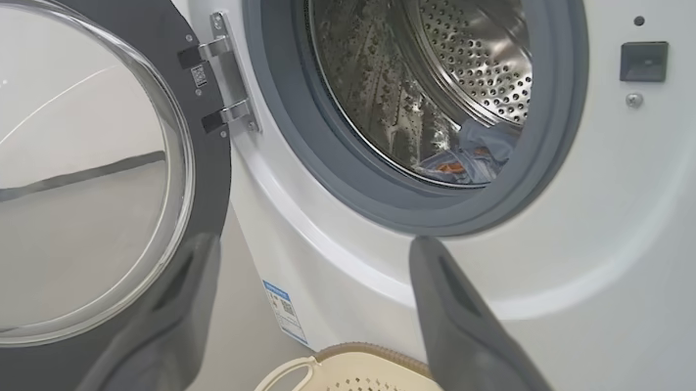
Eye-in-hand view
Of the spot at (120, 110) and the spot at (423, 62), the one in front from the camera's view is the spot at (120, 110).
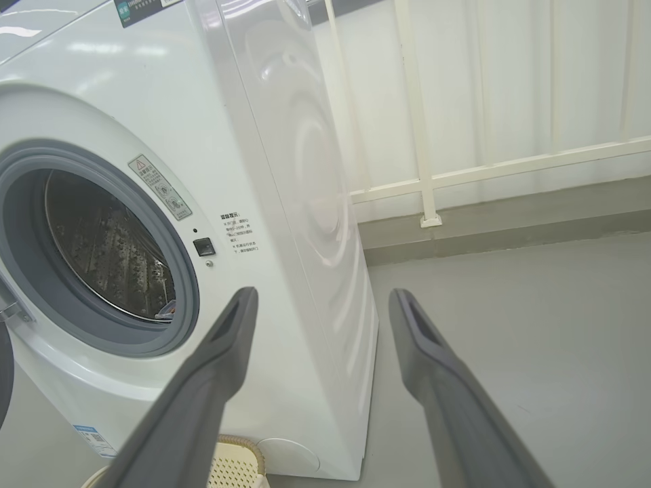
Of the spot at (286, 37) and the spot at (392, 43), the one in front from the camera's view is the spot at (286, 37).
